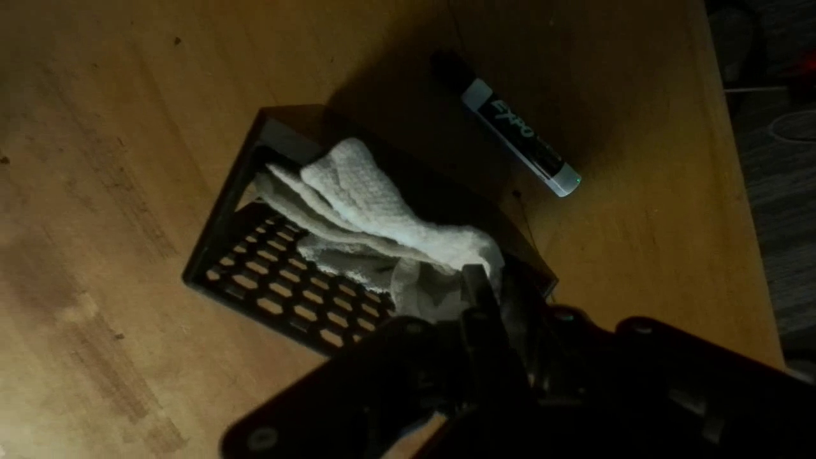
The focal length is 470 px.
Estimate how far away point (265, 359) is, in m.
0.351
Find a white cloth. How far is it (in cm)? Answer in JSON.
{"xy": [358, 204], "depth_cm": 17.3}
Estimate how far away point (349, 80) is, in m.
0.296
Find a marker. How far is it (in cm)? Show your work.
Location: (454, 74)
Opposite edges: (433, 53), (573, 190)
Size in pixels = √((573 - 433)² + (190 - 53)²) = 196 px
True size ≈ 12.2 cm
Distance = focal length · true size / size in pixels = 470 · 12.2 / 196 = 29.3 cm
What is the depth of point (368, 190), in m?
0.170
